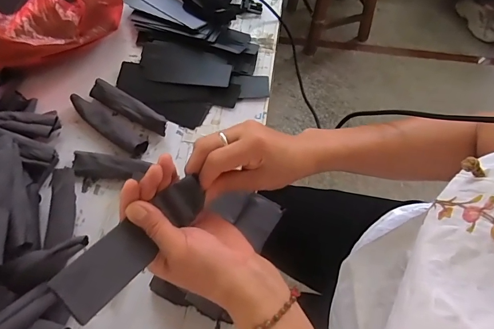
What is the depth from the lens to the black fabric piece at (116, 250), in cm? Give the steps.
Edge pixels: (64, 305), (200, 186)
Actual span parallel to the image plane ≈ 16.1 cm
Span in pixels = √((200 - 64)² + (305 - 186)²) = 181 px
Focal length ≈ 370 px
Depth = focal length × actual span / span in pixels = 370 × 16.1 / 181 = 32.9 cm
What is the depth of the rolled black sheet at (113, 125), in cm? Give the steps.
Edge pixels: (70, 96), (145, 151)
Actual span parallel to the image plane ≈ 14.8 cm
Span in pixels = √((145 - 70)² + (151 - 96)²) = 93 px
Depth = focal length × actual span / span in pixels = 370 × 14.8 / 93 = 58.9 cm
